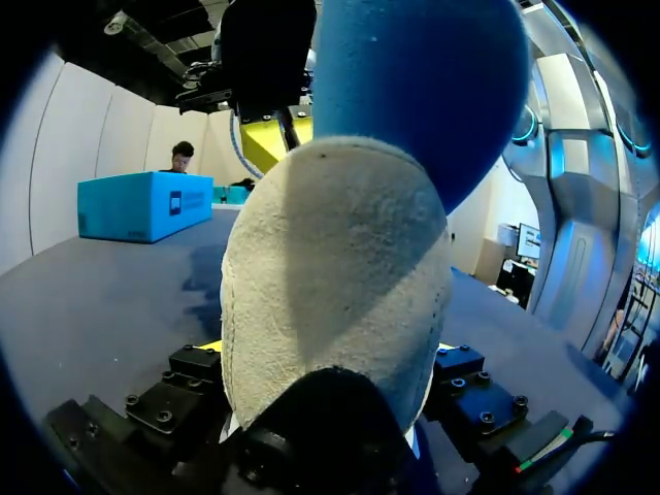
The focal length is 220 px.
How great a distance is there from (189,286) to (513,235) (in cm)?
298.4

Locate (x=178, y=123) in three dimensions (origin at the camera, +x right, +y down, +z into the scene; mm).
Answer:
(-1824, -1577, 1843)

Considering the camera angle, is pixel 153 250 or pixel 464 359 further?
pixel 153 250

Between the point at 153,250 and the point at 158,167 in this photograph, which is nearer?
the point at 153,250

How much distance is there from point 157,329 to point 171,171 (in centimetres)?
196.4

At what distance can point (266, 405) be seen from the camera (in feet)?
0.142

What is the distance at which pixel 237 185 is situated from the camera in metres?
1.762

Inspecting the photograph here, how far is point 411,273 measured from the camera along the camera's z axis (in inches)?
1.93

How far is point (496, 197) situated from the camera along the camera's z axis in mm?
2261

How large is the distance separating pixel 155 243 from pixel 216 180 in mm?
2381

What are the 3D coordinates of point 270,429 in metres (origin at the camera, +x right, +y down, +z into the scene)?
(-0.014, 0.044, 0.039)

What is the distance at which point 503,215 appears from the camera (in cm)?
217.1

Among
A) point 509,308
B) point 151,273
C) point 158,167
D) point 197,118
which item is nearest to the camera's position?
point 151,273

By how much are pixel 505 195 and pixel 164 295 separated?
3281mm

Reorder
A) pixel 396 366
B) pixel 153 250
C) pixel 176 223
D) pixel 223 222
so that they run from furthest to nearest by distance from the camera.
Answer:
pixel 223 222, pixel 176 223, pixel 153 250, pixel 396 366

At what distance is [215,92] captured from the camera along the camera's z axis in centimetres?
10.8

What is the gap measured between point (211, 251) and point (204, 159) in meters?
2.643

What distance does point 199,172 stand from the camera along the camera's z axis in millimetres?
2308

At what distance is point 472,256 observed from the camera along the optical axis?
2.518 meters

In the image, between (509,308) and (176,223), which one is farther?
(176,223)

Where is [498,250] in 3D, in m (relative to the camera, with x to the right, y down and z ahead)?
(2.216, -0.030, 2.207)

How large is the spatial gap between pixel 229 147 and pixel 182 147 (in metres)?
0.902

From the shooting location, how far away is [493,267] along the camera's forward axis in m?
2.270
